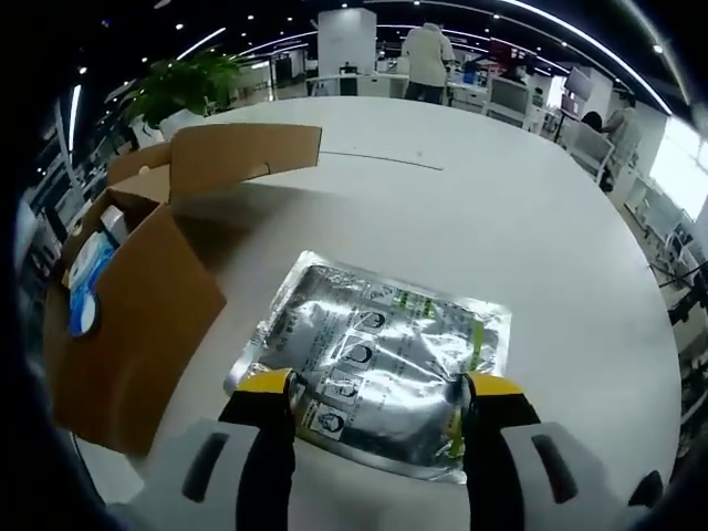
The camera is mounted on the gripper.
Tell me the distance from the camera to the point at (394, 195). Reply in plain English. The camera is 9.2 inches from the point at (394, 195).
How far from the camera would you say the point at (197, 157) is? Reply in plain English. 3.4 inches or so.
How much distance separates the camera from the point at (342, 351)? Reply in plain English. Close to 4.8 inches.
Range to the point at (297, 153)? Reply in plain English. I'd estimate 6.9 inches.
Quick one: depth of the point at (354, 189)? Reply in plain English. Roughly 9.4 inches.
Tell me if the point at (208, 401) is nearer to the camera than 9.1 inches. Yes.
